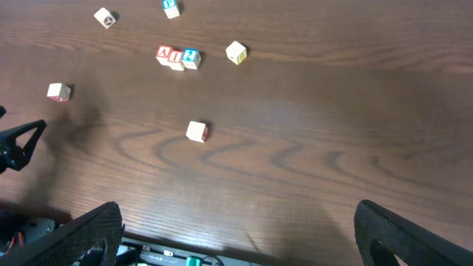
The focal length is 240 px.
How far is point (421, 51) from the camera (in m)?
0.470
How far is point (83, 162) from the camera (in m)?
0.494
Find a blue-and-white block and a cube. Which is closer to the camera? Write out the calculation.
Blue-and-white block: pixel (173, 14), depth ~ 57.2 cm
Cube: pixel (235, 50), depth ~ 49.4 cm
Depths: 49.4 < 57.2
Closer to the camera: cube
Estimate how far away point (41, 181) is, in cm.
49.4
